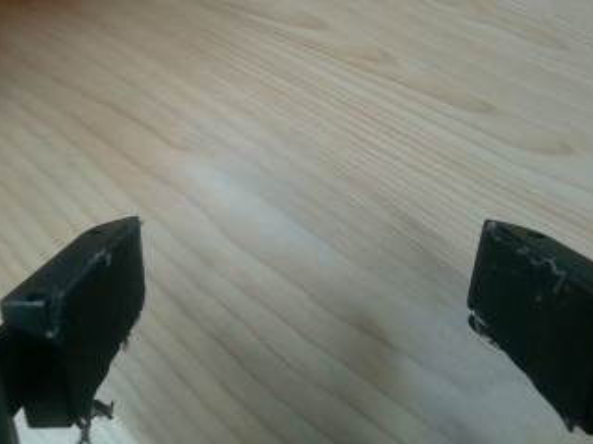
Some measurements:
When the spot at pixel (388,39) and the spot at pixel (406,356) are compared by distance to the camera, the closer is the spot at pixel (406,356).
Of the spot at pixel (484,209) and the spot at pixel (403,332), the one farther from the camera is the spot at pixel (484,209).
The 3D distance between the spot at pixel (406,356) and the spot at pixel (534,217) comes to 7.4 cm.
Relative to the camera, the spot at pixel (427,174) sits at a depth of 15.9 cm.
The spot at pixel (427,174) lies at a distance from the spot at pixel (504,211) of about 3.1 cm.
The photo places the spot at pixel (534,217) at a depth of 15.4 cm.
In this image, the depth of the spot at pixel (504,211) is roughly 15.4 cm.
